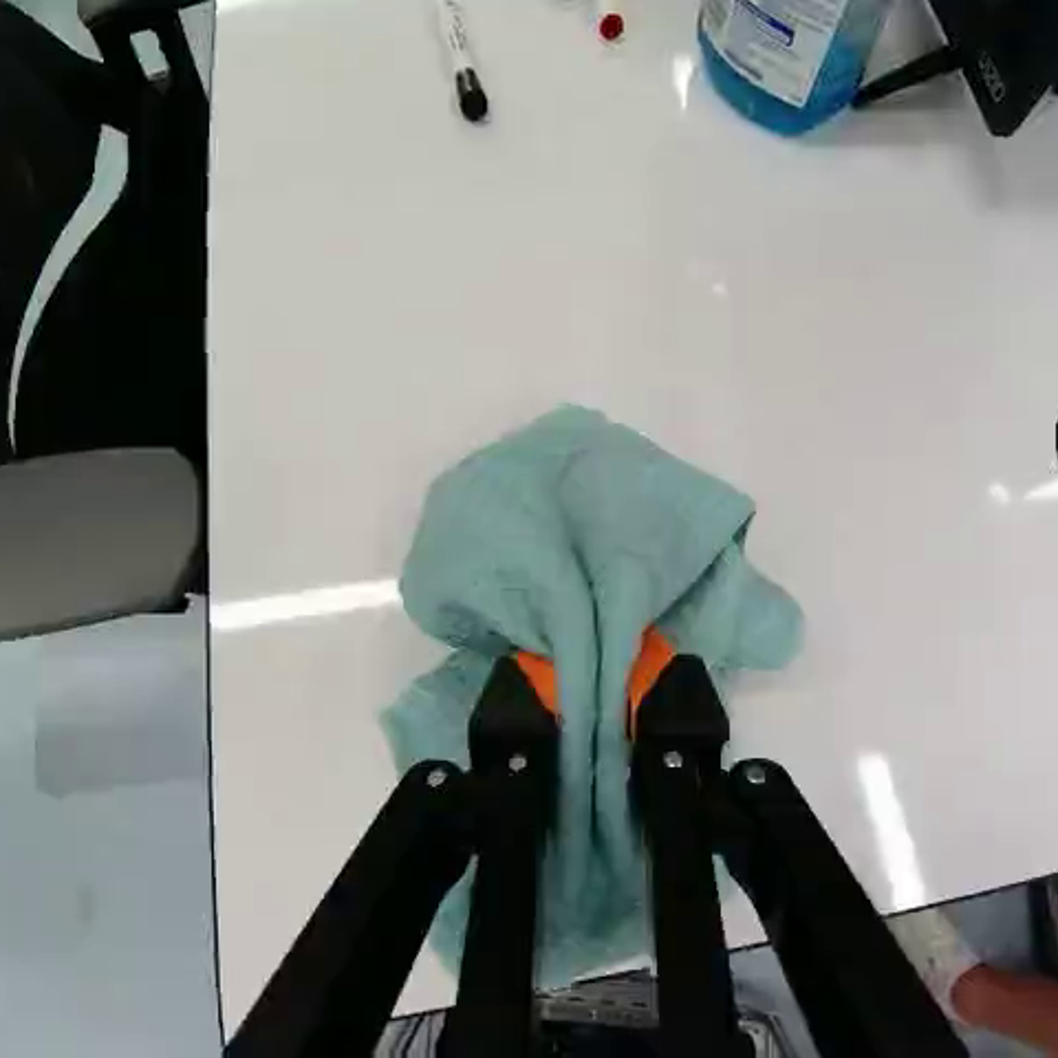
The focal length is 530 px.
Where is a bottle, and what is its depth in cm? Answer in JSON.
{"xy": [783, 60], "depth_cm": 29.8}
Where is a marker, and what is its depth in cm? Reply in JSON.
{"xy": [470, 93], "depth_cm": 33.0}
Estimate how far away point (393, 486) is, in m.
0.28
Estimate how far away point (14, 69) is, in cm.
43.5
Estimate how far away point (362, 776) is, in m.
0.25
